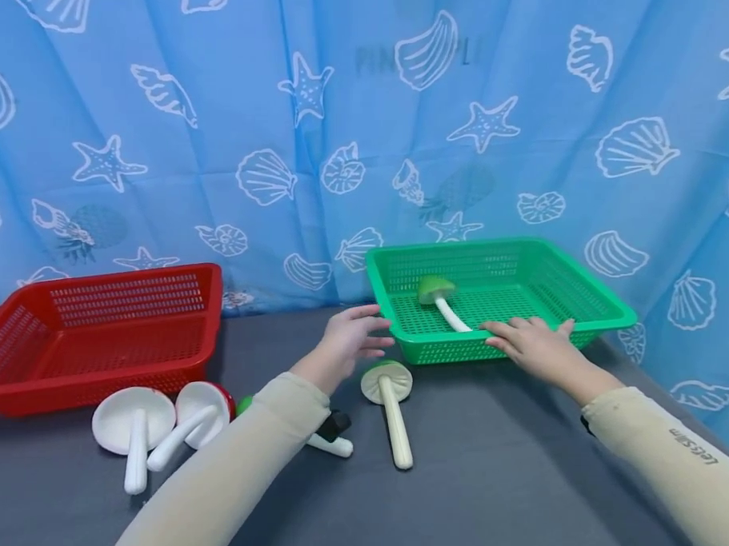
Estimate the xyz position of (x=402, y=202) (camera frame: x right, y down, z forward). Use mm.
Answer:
(65, -137, 674)

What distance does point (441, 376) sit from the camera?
59.3 centimetres

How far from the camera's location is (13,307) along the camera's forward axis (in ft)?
1.926

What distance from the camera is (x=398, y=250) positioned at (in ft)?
2.399

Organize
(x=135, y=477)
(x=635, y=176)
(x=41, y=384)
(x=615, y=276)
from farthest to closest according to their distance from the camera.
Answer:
(x=615, y=276) → (x=635, y=176) → (x=41, y=384) → (x=135, y=477)

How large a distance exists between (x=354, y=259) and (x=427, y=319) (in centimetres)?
18.0

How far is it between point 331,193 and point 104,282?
46.4 cm

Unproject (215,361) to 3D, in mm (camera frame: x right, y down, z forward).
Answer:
(-249, 165, 615)

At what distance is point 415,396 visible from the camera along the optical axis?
56.1 cm

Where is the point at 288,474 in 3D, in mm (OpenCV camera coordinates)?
(-92, 272, 454)

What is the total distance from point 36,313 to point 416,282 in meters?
0.706

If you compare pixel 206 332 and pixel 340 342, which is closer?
pixel 340 342

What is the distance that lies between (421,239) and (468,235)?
0.302ft

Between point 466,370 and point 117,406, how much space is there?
497 millimetres

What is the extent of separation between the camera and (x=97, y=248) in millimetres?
614

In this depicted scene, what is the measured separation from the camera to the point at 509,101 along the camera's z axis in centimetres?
57.0

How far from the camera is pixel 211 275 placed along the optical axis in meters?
0.649

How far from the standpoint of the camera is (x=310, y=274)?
0.670 m

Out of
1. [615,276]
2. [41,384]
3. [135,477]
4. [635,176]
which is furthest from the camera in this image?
[615,276]

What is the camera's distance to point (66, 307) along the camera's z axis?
0.647m

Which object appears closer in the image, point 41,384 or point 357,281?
point 41,384

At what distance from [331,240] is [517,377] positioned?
1.253 feet
